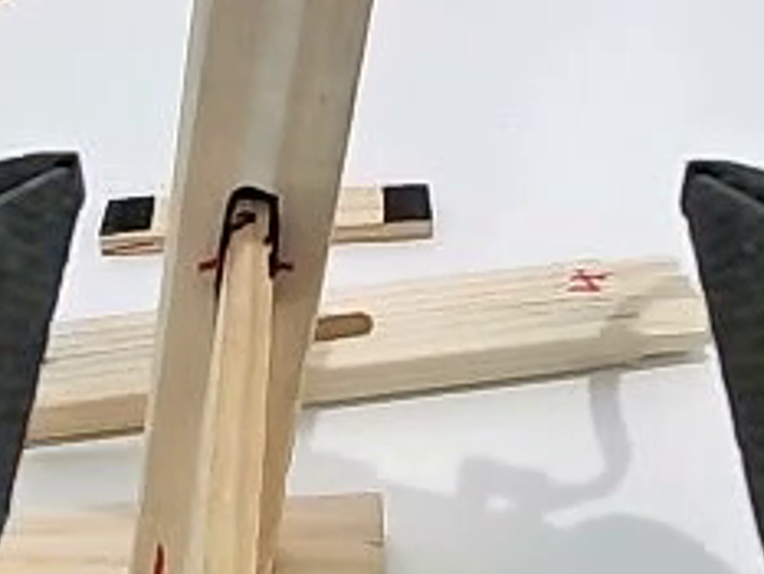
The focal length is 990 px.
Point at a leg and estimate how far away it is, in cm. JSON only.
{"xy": [277, 100], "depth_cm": 15.1}
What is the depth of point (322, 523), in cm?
28.0
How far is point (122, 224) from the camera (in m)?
0.40
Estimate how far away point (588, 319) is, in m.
0.34
